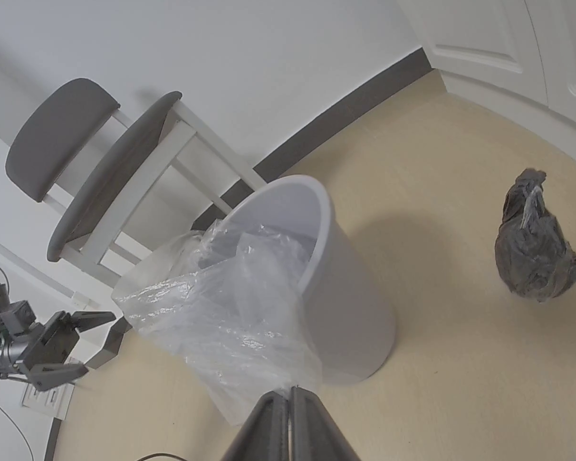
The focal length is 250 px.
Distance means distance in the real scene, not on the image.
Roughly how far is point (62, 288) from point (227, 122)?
1.132 meters

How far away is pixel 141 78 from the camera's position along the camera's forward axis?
0.715 meters

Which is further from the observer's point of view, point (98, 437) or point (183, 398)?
point (98, 437)

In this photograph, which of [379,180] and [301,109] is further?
[301,109]

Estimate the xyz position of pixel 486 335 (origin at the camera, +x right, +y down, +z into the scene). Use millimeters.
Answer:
(253, 124, 238)

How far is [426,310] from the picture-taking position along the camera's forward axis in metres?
0.316

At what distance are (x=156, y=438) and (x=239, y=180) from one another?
0.950m

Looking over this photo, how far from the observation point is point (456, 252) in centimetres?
33.8

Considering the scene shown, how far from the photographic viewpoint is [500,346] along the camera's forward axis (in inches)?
8.61

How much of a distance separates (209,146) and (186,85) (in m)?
0.461

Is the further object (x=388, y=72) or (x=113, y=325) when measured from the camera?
(x=113, y=325)

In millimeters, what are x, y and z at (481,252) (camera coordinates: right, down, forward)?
(289, 24, 308)

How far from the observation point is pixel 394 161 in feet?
1.879

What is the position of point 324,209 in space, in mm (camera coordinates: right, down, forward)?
(31, -18, 204)

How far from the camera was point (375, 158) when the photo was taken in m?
0.632

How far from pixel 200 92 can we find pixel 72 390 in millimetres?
2817

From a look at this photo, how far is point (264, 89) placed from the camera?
0.788 metres

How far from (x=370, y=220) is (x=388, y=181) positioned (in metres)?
0.115

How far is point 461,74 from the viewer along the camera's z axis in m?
0.454

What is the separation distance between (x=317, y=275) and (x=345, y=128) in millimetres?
844

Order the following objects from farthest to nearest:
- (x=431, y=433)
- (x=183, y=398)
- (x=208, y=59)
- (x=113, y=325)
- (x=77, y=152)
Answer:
(x=113, y=325)
(x=208, y=59)
(x=77, y=152)
(x=183, y=398)
(x=431, y=433)

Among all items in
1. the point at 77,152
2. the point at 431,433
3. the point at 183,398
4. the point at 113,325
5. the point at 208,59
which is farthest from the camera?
the point at 113,325

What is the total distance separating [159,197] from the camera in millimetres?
1000
